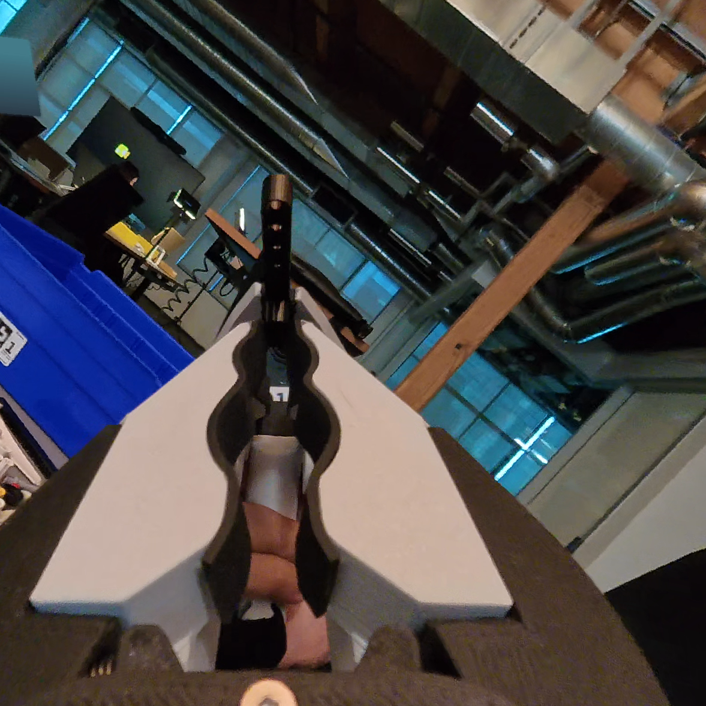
Tell me how far it is between the white sticker near <2, 336> and the blue bin near <50, 293>. (in metres) A rough figure will do. Answer: approx. 0.06 m
Quick one: how much further out is the point at <561, 336> than the point at <67, 589>? (in metres) A rough figure will do. Answer: approx. 4.11 m
What's the straight distance from the point at <228, 390> over to the point at <57, 641>? (in metres) A rough figure will do. Answer: approx. 0.06 m
the point at <57, 641> or the white sticker near <2, 336> nearer to camera Answer: the point at <57, 641>
does the blue bin near <50, 293> sit closer to the lens than the point at <513, 126> does Answer: yes
